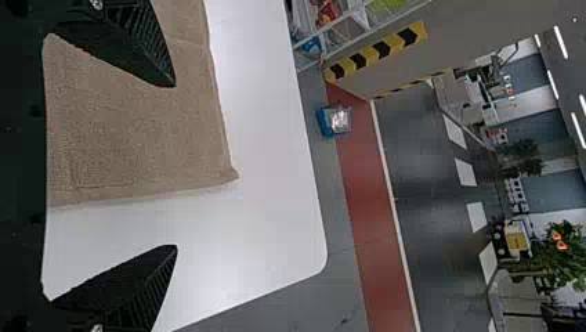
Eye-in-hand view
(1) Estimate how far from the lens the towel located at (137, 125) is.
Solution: Seen from the camera, the towel located at (137, 125) lies at a depth of 318 mm.
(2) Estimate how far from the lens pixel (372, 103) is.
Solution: Seen from the camera, pixel (372, 103) lies at a depth of 3174 mm.
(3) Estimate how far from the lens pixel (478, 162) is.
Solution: Seen from the camera, pixel (478, 162) lies at a depth of 8364 mm.
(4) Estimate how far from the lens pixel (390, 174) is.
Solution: Seen from the camera, pixel (390, 174) lies at a depth of 3077 mm.
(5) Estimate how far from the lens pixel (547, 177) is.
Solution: Seen from the camera, pixel (547, 177) lies at a depth of 9733 mm.
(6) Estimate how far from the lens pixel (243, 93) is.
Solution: Seen from the camera, pixel (243, 93) lies at a depth of 456 mm.
